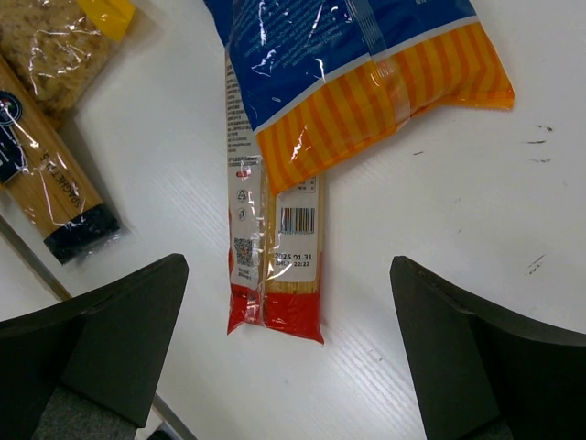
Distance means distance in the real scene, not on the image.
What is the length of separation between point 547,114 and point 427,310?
8.66 inches

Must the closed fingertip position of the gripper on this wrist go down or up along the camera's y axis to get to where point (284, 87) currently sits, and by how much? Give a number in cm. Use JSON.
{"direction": "up", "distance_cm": 10.8}

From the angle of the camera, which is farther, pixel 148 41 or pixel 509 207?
pixel 148 41

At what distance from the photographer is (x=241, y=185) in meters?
0.295

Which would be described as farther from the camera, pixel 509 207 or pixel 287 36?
pixel 509 207

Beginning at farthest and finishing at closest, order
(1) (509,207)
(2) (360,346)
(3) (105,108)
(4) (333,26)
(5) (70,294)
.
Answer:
1. (5) (70,294)
2. (3) (105,108)
3. (2) (360,346)
4. (1) (509,207)
5. (4) (333,26)

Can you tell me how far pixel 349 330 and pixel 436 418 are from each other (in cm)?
20.4

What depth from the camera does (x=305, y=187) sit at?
0.277 m

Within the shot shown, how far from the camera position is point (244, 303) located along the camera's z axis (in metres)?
0.293

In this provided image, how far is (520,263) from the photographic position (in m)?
0.261

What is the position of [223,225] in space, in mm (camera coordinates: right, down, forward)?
(-70, 7, 327)

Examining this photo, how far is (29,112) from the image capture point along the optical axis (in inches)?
12.89

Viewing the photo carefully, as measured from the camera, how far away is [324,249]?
0.990ft

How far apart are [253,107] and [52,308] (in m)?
0.204

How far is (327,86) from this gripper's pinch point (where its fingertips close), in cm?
13.4

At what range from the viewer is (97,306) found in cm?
9.1

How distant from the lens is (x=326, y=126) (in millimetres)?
240

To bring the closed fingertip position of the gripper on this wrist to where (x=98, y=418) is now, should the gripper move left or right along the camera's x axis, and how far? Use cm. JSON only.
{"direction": "left", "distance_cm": 4.5}

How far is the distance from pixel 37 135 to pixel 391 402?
394 mm

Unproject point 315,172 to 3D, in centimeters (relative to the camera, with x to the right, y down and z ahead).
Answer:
(1.0, -3.3, 26.4)

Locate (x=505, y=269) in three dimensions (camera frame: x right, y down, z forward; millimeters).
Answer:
(151, 38, 264)

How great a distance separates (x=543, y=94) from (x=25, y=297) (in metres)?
0.531

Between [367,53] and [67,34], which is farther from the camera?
[67,34]

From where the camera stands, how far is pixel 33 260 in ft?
1.292

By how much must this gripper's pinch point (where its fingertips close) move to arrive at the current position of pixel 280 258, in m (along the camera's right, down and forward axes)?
(-0.010, 0.013, 0.131)

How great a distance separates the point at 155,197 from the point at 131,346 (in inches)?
10.40

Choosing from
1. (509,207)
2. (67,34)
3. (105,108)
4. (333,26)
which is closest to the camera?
(333,26)
